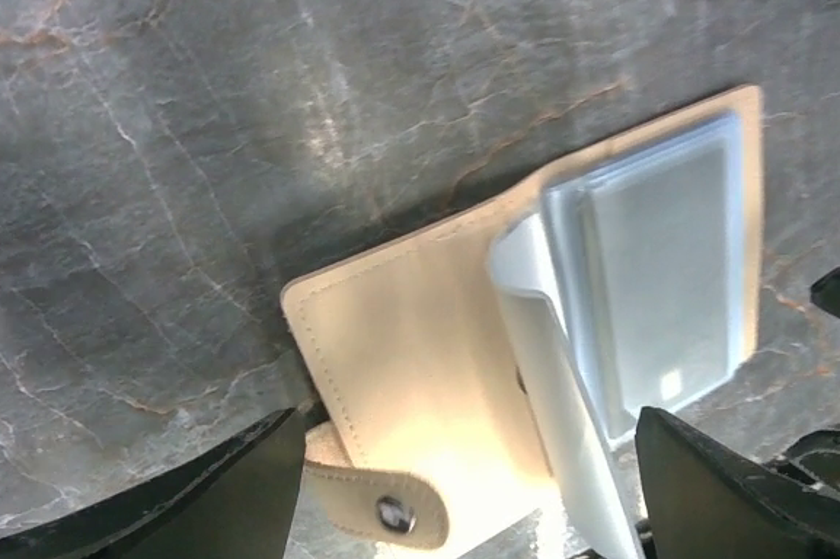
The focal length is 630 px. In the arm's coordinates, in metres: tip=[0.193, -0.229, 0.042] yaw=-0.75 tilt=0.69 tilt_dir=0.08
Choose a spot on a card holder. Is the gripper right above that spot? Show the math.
Card holder: pixel (403, 342)
Where the gripper would land: (423, 382)
Offset right in the picture: about -0.005 m
Offset up in the picture: about 0.013 m
Picture right, in the arm's axes = (cos(yaw), sin(yaw)) = (cos(-0.75), sin(-0.75)) = (0.732, -0.682)
Picture up, in the arm's axes = (-sin(yaw), cos(yaw)) = (0.682, 0.732)
Move = offset right * picture right + offset up * picture up = -0.005 * (0.732, -0.682) + 0.013 * (0.682, 0.732) = (0.005, 0.013) m
Target = tip + move = (0.193, -0.229) + (0.005, 0.013) = (0.198, -0.216) m
Distance to move = sqrt(0.005^2 + 0.013^2) = 0.014 m
Lined up (within 0.02 m)? 0.014 < 0.02, so yes
